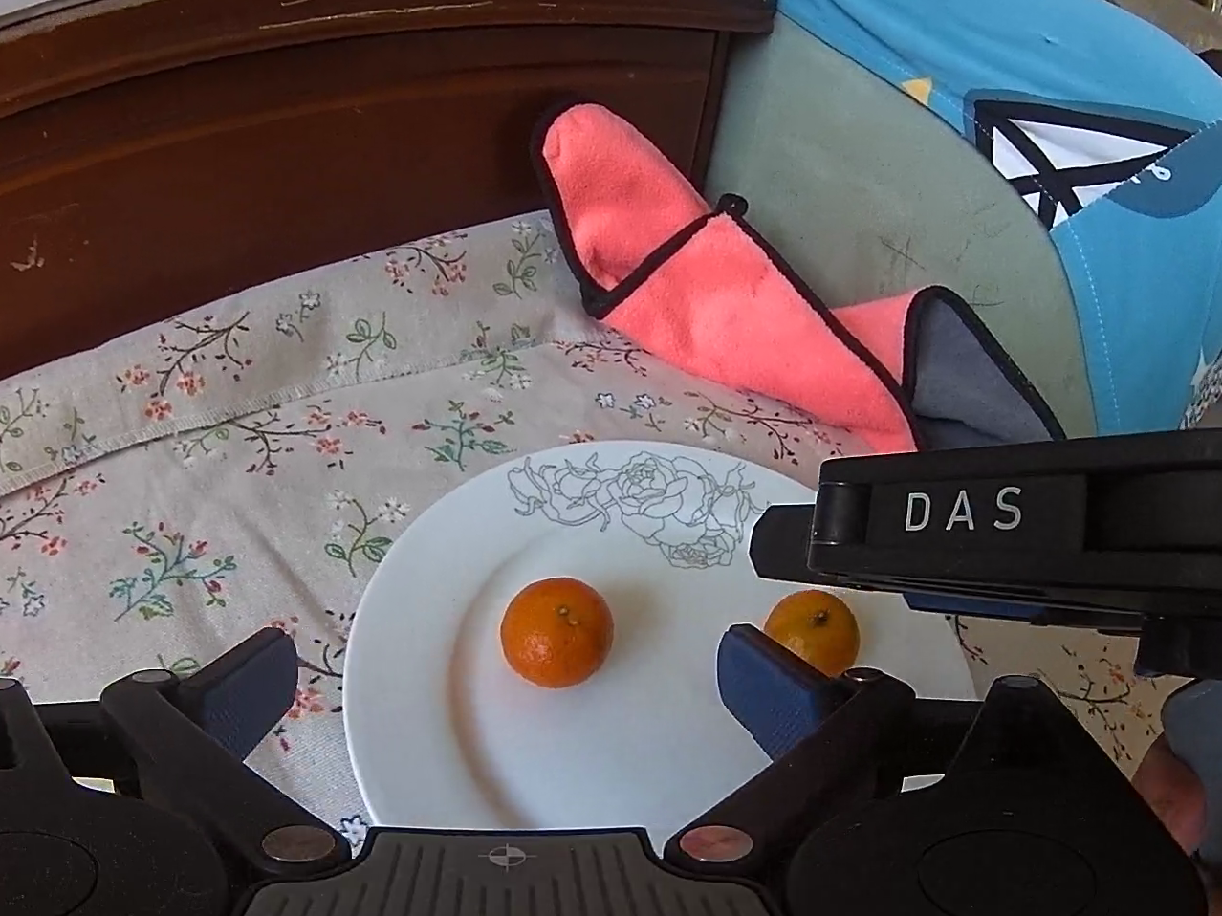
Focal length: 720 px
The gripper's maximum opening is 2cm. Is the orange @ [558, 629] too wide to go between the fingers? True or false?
True.
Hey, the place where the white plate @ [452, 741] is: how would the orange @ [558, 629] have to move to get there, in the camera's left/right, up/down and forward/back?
3.0cm left; 3.1cm down; 1.0cm back.
